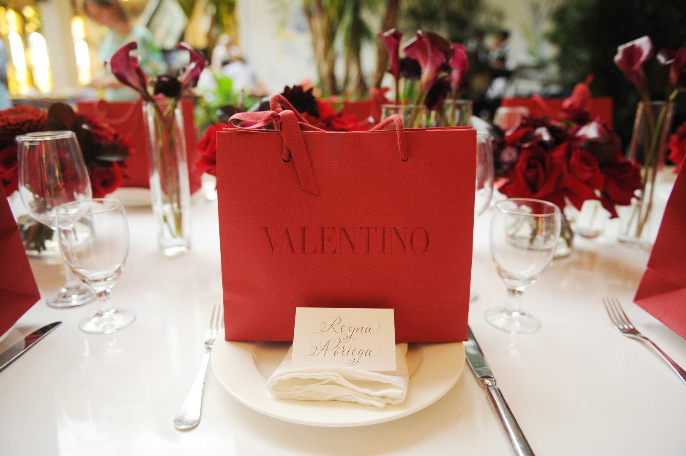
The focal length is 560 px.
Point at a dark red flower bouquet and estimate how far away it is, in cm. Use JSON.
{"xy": [567, 159], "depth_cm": 82.2}
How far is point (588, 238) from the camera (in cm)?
97.8
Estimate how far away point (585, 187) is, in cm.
81.2
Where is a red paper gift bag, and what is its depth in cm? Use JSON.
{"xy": [344, 226], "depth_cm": 54.3}
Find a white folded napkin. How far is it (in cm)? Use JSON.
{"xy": [342, 383], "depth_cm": 49.1}
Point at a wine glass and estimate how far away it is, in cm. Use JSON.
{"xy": [53, 190], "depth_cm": 73.6}
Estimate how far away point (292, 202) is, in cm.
53.7
